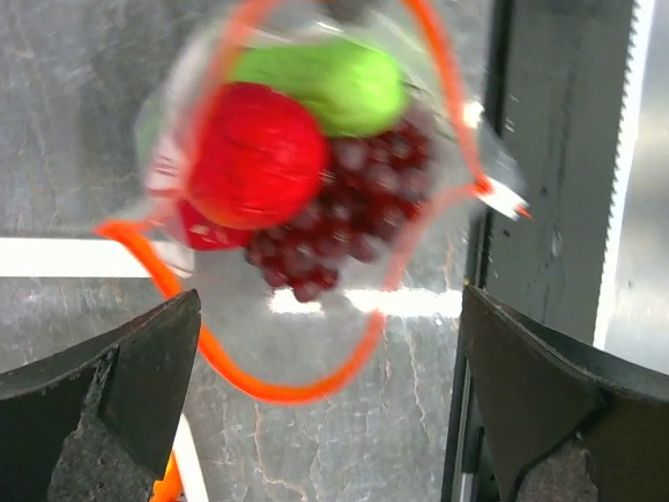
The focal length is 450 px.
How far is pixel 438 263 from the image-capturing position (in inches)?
16.10

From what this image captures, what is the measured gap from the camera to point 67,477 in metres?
0.075

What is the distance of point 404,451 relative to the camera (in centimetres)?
43.1

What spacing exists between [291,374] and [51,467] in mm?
345

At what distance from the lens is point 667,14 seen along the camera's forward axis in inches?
15.77

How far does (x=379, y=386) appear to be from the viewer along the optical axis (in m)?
0.419

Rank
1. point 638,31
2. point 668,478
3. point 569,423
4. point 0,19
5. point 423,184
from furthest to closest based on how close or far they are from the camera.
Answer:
1. point 638,31
2. point 0,19
3. point 423,184
4. point 569,423
5. point 668,478

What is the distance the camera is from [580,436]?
77 millimetres

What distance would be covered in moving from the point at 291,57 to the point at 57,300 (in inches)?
12.06

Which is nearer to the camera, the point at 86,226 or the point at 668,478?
the point at 668,478

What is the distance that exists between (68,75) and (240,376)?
0.990 feet

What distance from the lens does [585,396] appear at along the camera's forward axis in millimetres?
75

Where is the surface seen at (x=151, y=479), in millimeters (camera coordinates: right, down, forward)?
(-44, 55, 109)

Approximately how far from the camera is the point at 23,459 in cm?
6.5

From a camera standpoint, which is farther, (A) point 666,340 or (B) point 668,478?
(A) point 666,340

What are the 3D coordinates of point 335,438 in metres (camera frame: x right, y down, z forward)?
(0.001, 0.174, 0.421)

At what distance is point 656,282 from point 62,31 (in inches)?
22.45

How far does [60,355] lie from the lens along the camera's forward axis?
0.304 ft

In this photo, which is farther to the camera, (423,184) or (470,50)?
(470,50)

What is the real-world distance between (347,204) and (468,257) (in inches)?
8.32

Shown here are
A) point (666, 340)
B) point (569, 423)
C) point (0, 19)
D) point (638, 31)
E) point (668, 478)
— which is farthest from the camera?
point (666, 340)

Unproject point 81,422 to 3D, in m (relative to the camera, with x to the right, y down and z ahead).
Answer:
(-0.044, 0.030, 0.079)

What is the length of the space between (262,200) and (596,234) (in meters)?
0.359
